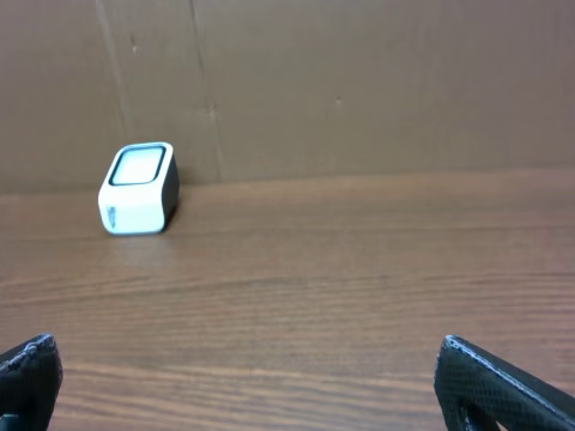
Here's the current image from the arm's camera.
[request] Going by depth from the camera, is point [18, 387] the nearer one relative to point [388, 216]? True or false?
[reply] True
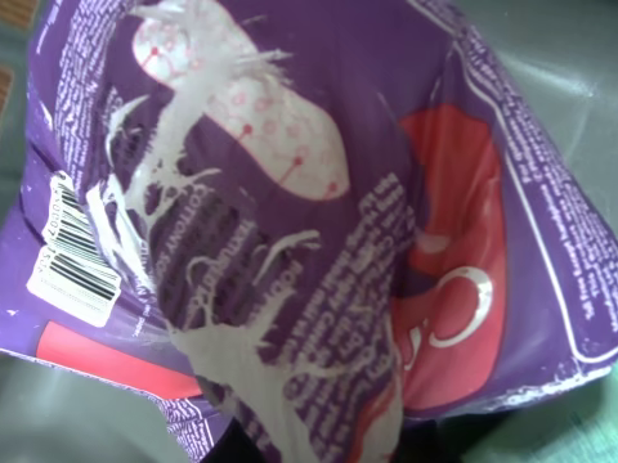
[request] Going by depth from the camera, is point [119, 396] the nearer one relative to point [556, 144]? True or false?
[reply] False
